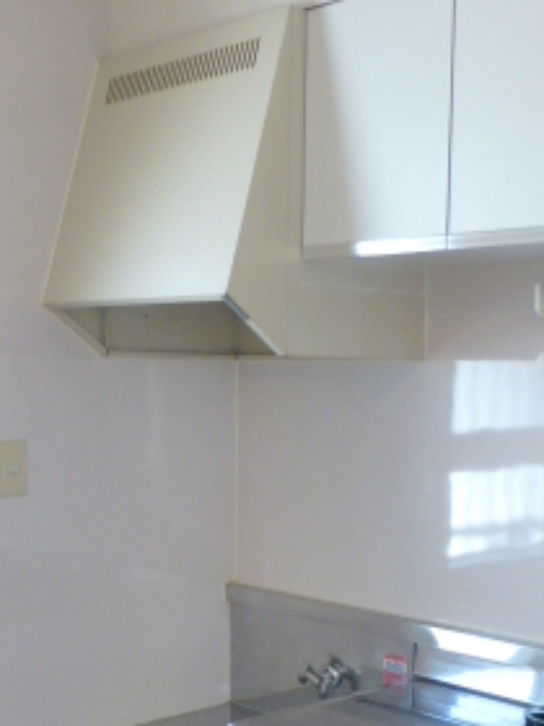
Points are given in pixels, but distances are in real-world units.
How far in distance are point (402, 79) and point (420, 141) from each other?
0.43ft

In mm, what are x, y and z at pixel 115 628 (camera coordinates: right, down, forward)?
(-399, 675, 3086)

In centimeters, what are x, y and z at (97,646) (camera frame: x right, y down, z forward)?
(-44, 71, 305)

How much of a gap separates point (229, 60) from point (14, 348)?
2.69 ft

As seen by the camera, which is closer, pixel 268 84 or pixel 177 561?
pixel 268 84

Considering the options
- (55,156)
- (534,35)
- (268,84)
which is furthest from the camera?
(55,156)

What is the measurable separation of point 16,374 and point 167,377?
1.41 feet

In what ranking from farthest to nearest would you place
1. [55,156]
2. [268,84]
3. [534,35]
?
[55,156], [268,84], [534,35]

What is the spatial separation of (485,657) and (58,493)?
1099mm

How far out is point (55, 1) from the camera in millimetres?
3017

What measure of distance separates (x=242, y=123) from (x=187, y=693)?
1525mm

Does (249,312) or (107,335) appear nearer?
(249,312)

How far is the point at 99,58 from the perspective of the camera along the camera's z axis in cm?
309

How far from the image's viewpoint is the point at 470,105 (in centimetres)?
224

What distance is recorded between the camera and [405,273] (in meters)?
2.77

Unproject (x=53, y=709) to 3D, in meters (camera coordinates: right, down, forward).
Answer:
(-0.54, 0.85, 2.97)

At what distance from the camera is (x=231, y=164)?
257 centimetres

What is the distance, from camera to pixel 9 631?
9.49 ft

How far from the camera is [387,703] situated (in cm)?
273

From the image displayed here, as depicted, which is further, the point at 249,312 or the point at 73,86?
the point at 73,86

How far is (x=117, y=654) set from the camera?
309 centimetres

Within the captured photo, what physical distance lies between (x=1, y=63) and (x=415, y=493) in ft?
4.46

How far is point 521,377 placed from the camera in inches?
103
